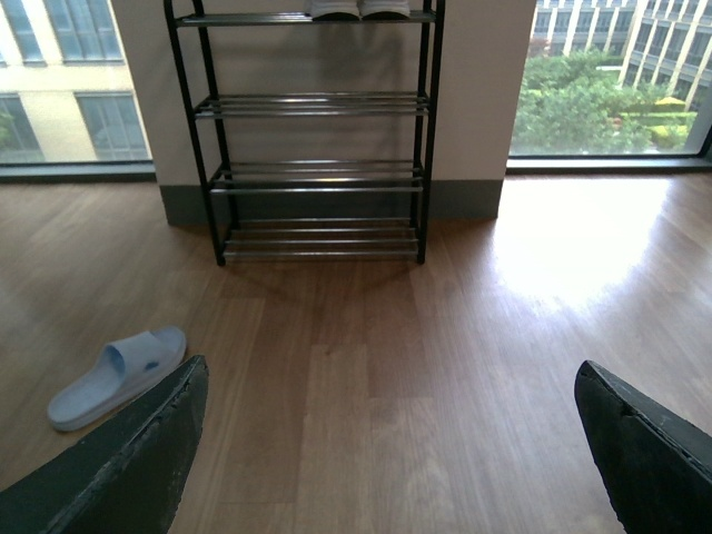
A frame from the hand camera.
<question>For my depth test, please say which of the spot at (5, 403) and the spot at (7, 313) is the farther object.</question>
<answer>The spot at (7, 313).</answer>
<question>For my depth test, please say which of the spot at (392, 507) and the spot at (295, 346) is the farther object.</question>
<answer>The spot at (295, 346).</answer>
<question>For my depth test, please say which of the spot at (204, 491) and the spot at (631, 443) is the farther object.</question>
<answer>The spot at (204, 491).</answer>
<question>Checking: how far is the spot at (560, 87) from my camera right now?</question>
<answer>144.1 cm.</answer>
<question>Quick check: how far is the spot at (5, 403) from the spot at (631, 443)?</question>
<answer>91.3 cm.</answer>
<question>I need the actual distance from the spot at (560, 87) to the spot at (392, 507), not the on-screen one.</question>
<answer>140.4 cm.</answer>
